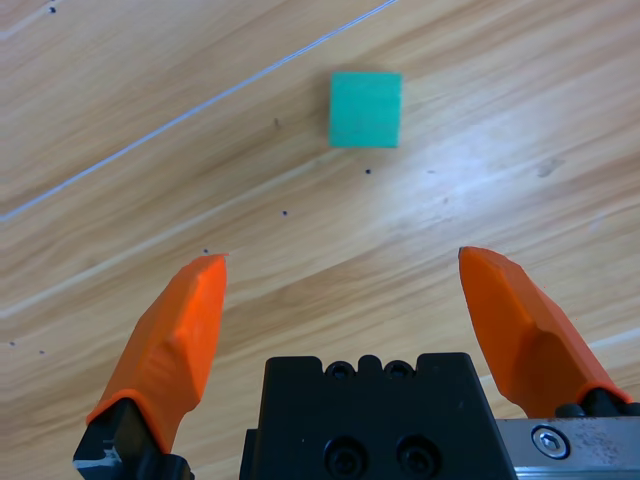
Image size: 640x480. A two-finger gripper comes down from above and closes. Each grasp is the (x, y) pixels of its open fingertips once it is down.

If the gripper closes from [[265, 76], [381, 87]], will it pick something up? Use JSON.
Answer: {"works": false, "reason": "finger_hits_object"}

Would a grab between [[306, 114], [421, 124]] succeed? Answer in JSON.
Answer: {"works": true}

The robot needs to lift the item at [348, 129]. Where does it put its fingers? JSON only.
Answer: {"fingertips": [[315, 111], [412, 112]]}

